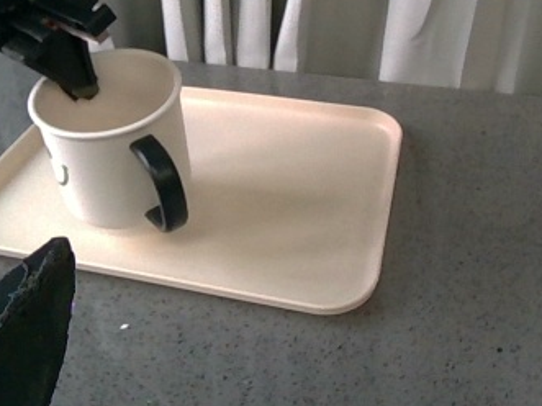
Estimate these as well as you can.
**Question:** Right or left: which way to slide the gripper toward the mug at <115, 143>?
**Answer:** To bring the tool in line with the mug at <115, 143>, nudge it left.

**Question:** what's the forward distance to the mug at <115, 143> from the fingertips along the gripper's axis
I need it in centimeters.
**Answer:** The forward distance from the fingertips along the approach axis to the mug at <115, 143> is 24.7 centimeters.

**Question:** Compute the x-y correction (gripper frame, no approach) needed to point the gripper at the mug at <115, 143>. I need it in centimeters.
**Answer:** To line the gripper up with the mug at <115, 143> in its own frame, it should move 11.3 centimeters to the left and 13.7 centimeters down.

